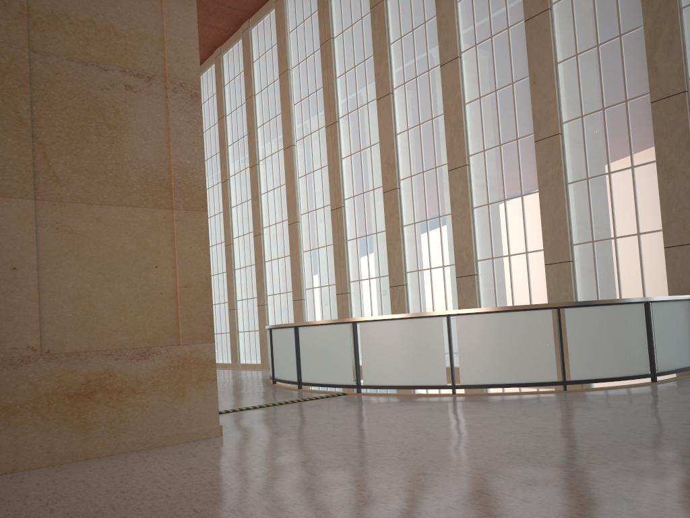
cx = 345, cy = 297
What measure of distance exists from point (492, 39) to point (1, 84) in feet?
47.9

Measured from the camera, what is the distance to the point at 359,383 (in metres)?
13.8

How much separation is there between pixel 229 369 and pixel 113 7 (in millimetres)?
20071

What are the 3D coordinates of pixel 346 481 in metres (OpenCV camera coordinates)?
(0.02, 1.85, 6.03)

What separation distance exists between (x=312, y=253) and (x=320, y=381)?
39.4 feet

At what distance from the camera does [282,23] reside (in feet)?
90.0

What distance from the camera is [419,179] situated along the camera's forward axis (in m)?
20.8

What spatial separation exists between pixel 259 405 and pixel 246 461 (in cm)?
532

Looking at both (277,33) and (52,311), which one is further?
(277,33)

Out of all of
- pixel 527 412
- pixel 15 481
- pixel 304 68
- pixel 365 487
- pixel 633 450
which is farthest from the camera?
pixel 304 68

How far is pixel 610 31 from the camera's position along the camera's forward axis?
49.9ft

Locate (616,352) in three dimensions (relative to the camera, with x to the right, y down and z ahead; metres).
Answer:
(5.45, 1.09, 11.96)

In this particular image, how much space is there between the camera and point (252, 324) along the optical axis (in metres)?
30.7

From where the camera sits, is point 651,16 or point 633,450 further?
point 651,16

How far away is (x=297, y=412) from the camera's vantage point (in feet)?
37.3

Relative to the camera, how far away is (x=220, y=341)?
33658 mm

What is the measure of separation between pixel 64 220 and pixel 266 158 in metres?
21.7

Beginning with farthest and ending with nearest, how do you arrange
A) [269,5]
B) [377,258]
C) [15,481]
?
[269,5]
[377,258]
[15,481]

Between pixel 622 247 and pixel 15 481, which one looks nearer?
pixel 15 481

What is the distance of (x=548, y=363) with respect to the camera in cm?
1190

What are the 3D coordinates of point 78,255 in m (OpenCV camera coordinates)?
(-3.69, -0.58, 8.25)

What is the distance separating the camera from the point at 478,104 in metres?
18.6

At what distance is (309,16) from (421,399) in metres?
20.1
